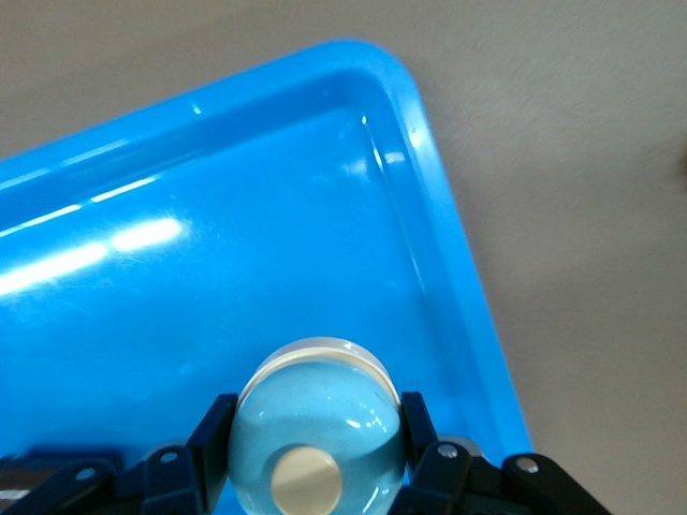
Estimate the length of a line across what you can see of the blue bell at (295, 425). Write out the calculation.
Actual span ≈ 5.3 cm
Endpoints: (232, 425), (402, 425)
Apparent span = 402 - 232 = 170 px
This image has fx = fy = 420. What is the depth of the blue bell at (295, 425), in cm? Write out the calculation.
Distance from the camera = focal length * actual span / apparent span = 420 * 5.3 / 170 = 13.1 cm
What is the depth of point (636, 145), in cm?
22.8
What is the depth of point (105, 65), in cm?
22.2
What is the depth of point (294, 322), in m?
0.234
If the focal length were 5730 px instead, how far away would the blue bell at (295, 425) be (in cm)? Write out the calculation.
Distance from the camera = focal length * actual span / apparent span = 5730 * 5.3 / 170 = 178.6 cm
